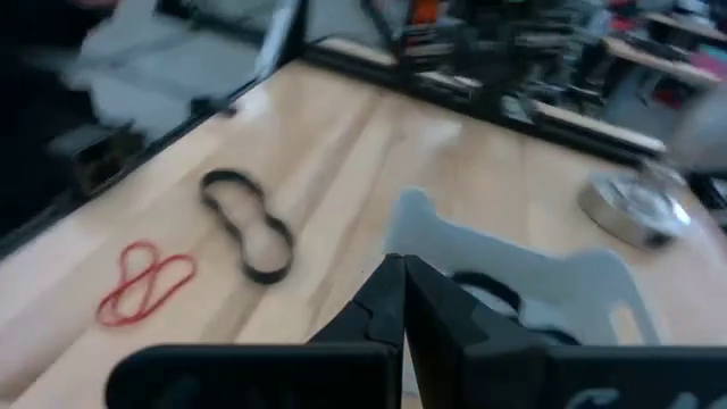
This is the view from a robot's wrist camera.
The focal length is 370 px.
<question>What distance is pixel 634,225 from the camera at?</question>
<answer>Pixel 634,225 appears at a camera distance of 41.3cm.</answer>
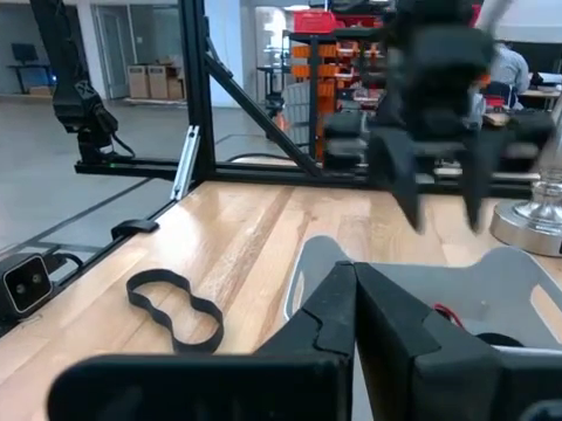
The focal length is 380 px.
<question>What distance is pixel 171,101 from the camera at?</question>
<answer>Pixel 171,101 appears at a camera distance of 474.4cm.</answer>
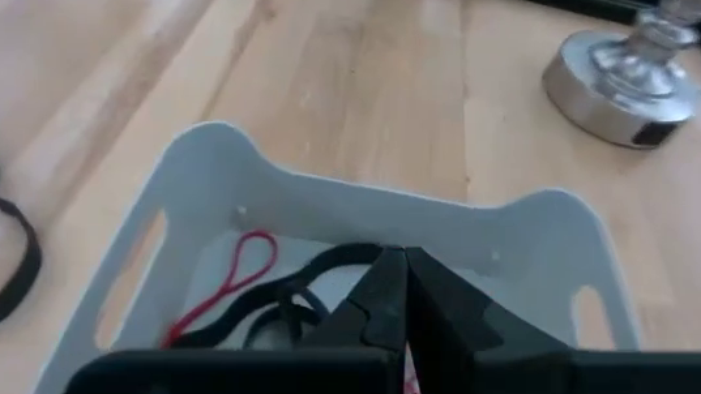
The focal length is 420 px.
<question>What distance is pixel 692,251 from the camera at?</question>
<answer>Pixel 692,251 appears at a camera distance of 27.6cm.</answer>
